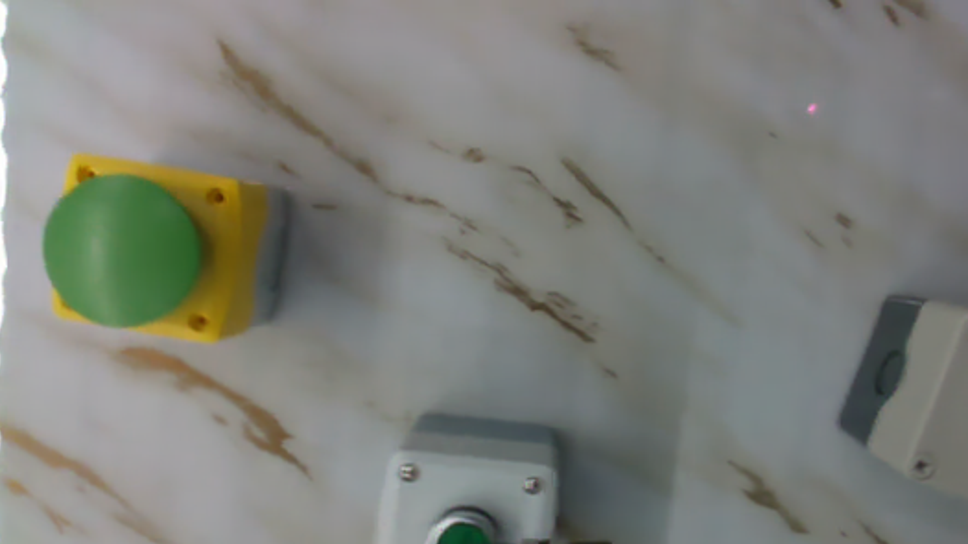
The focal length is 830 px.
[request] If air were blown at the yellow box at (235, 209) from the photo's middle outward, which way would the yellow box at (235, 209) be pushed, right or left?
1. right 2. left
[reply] 2
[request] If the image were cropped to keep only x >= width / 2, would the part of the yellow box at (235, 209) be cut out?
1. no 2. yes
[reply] 2
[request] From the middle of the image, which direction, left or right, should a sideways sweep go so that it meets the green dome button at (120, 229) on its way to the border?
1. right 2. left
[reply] 2
